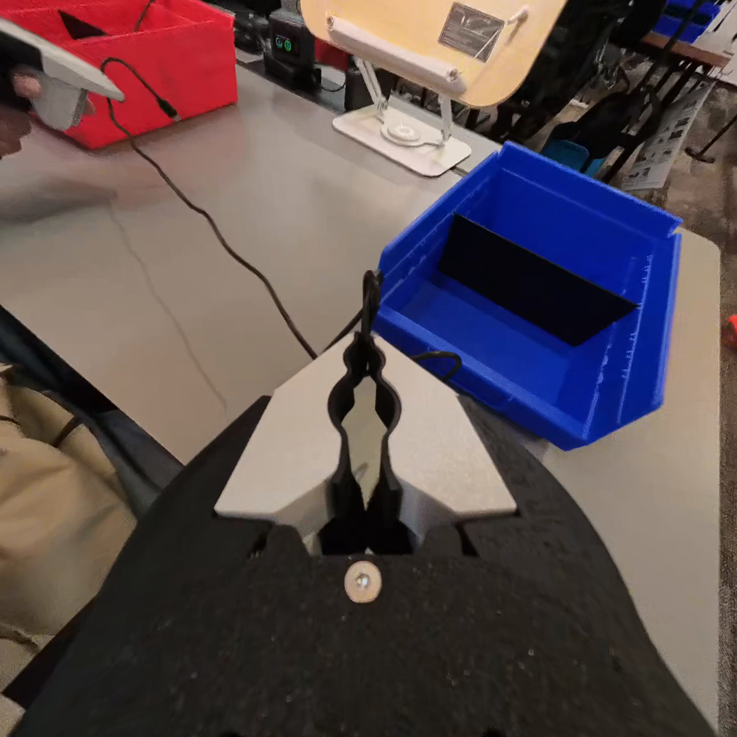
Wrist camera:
[request] How far is pixel (729, 299) from where the picture was taken?
a. 268 centimetres
b. 162 centimetres
c. 98 centimetres
d. 443 centimetres
[reply] b
[request] What depth does the camera see pixel (108, 396) at?
a. 25 centimetres
b. 8 centimetres
c. 14 centimetres
d. 45 centimetres
[reply] a
[request] Say which is nearer to the lens: pixel (601, 310) or pixel (447, 103).
a. pixel (447, 103)
b. pixel (601, 310)
[reply] b
[request] Camera-to-pixel (205, 453) range?
a. 3 centimetres
b. 8 centimetres
c. 5 centimetres
[reply] b
[request] Tell me which of pixel (41, 9) and pixel (511, 113) is more distant from the lens.
a. pixel (41, 9)
b. pixel (511, 113)
[reply] b
